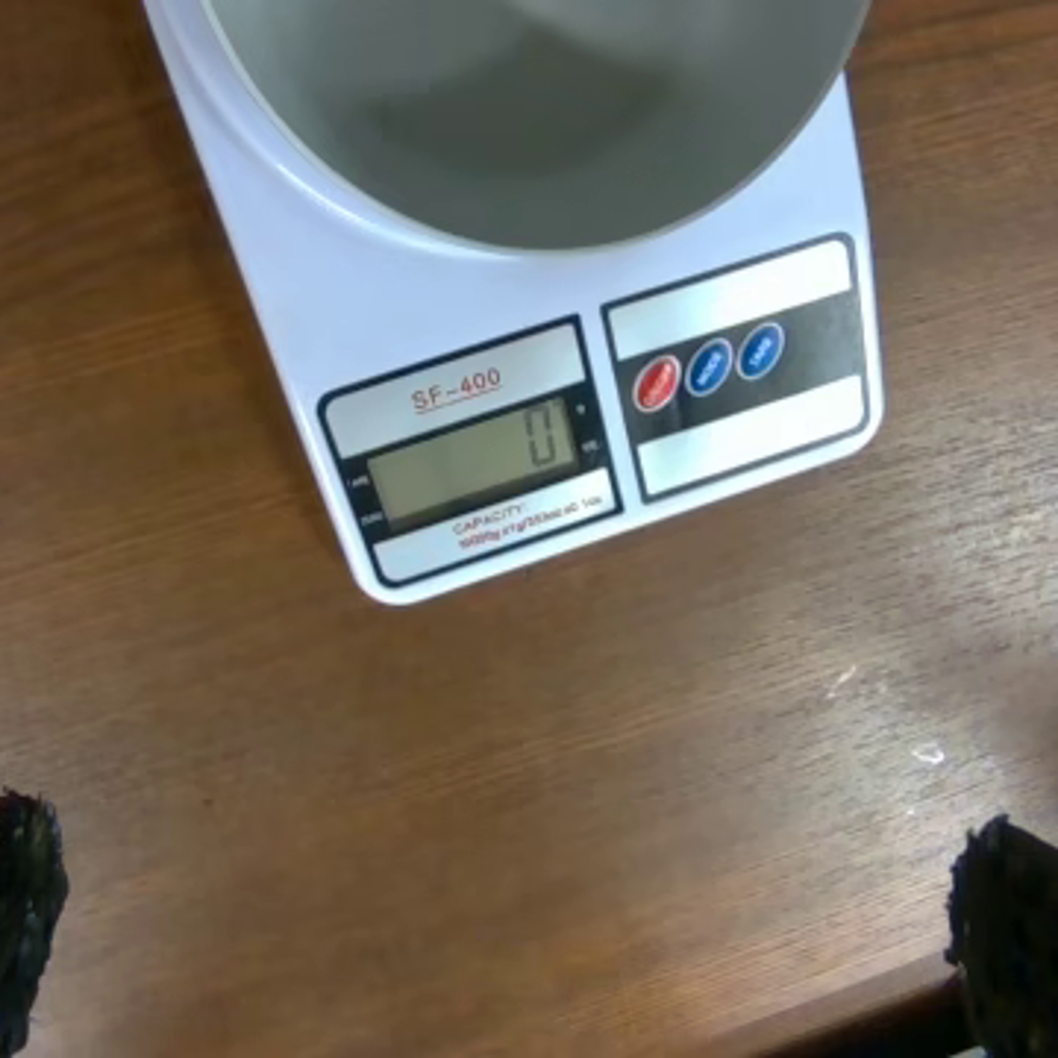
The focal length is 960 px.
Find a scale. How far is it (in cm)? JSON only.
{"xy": [539, 180], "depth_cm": 20.1}
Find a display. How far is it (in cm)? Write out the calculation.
Location: (454, 471)
Edge pixels: (381, 496), (567, 434)
Size in pixels = sqrt((567 - 381)^2 + (496 - 434)^2) = 196 px
Actual size: about 5.0 cm
Distance from the camera = focal length * actual size / size in pixels = 960 * 5.0 / 196 = 24.5 cm
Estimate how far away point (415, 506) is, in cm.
24.6
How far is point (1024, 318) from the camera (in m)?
0.283
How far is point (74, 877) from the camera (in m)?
0.277
